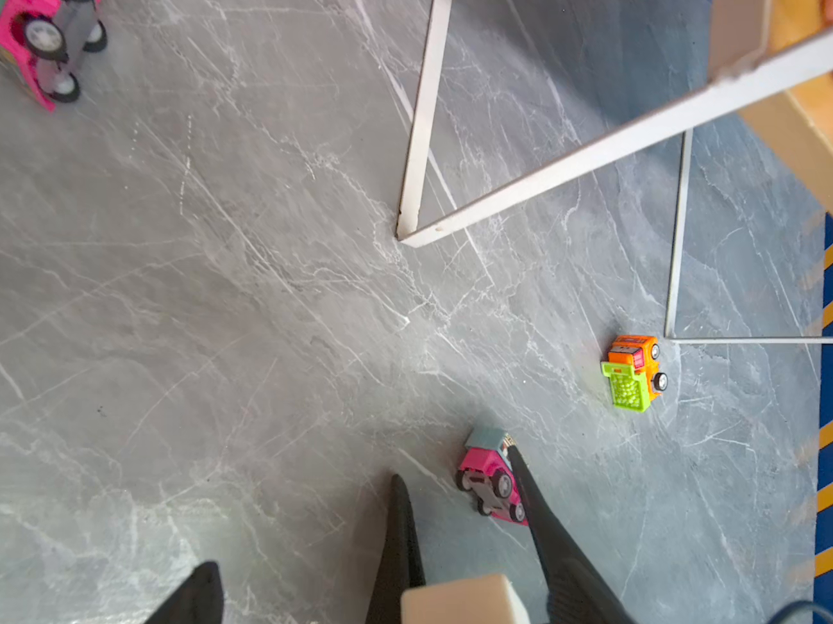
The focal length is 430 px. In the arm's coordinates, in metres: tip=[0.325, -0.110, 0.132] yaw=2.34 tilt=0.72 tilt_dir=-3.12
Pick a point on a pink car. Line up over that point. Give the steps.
Pink car: at (27, 4)
Spot straight below the gripper: (249, 470)
Offset right in the picture ≈ -0.079 m
Offset up in the picture ≈ 0.153 m
Picture right, in the arm's axes = (cos(yaw), sin(yaw)) = (cos(2.34), sin(2.34)) = (-0.696, 0.718)
Picture up, in the arm's axes = (-sin(yaw), cos(yaw)) = (-0.718, -0.696)
Move = offset right · picture right + offset up · picture up = -0.079 · (-0.696, 0.718) + 0.153 · (-0.718, -0.696) = (-0.055, -0.163) m
Goal = tip + move = (0.325, -0.110) + (-0.055, -0.163) = (0.270, -0.273) m
Length of the move = √((-0.055)² + (-0.163)²) = 0.172 m
Lined up already (within 0.02 m)? 0.172 ≥ 0.02, so no
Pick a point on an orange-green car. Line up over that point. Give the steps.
Orange-green car: at (630, 368)
Spot straight below the gripper: (249, 470)
Offset right in the picture ≈ 0.260 m
Offset up in the picture ≈ 0.042 m
Picture right, in the arm's axes = (cos(yaw), sin(yaw)) = (cos(2.34), sin(2.34)) = (-0.696, 0.718)
Picture up, in the arm's axes = (-sin(yaw), cos(yaw)) = (-0.718, -0.696)
Move = offset right · picture right + offset up · picture up = 0.260 · (-0.696, 0.718) + 0.042 · (-0.718, -0.696) = (-0.211, 0.157) m
Goal = tip + move = (0.325, -0.110) + (-0.211, 0.157) = (0.114, 0.047) m
Length of the move = √((-0.211)² + 0.157²) = 0.263 m
Lined up already (within 0.02 m)? 0.263 ≥ 0.02, so no
